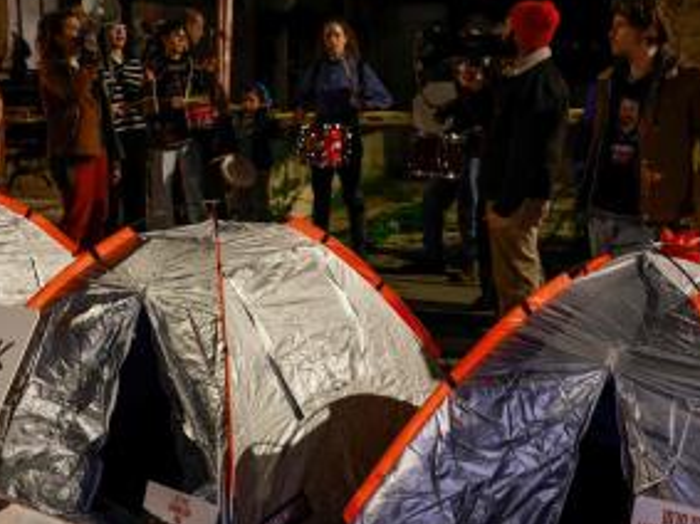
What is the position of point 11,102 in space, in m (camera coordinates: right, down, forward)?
(-3.83, -1.80, 11.49)

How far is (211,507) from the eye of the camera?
322cm

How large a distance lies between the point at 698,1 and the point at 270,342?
7554 millimetres

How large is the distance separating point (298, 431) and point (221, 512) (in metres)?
0.40

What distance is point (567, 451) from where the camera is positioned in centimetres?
301

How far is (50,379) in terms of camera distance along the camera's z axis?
3.63 m

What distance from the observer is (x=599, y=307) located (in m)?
3.16

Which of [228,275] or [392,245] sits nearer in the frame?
[228,275]

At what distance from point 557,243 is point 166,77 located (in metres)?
3.57

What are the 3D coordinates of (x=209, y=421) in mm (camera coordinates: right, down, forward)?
(-460, 520, 3329)

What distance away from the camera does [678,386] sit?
2.95 metres

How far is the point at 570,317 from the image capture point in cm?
316

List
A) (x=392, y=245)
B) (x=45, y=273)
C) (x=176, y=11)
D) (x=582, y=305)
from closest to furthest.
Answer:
(x=582, y=305) < (x=45, y=273) < (x=392, y=245) < (x=176, y=11)

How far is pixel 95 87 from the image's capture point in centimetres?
720

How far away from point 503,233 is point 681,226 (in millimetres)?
856

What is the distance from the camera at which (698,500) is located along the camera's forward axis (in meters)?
2.82

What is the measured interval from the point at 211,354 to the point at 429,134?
4.50 m

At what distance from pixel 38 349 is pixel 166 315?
516 mm

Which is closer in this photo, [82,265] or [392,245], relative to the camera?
[82,265]

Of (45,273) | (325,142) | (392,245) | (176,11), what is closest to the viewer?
(45,273)

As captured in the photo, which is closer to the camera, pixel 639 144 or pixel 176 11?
pixel 639 144

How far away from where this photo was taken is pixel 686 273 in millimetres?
3210

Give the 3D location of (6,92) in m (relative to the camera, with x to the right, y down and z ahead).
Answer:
(-3.85, -1.89, 11.37)
